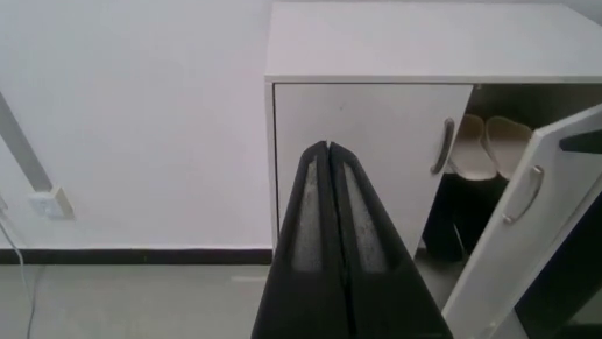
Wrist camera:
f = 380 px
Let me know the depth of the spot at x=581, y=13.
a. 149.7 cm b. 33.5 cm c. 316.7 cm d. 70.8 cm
d

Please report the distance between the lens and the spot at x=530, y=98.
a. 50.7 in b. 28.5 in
b

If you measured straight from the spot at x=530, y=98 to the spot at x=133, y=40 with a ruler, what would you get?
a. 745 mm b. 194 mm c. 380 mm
a

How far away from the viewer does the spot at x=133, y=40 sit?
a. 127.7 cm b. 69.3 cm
b

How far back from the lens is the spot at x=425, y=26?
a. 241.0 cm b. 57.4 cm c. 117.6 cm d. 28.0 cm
b

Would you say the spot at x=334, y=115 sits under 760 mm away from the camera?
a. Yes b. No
a

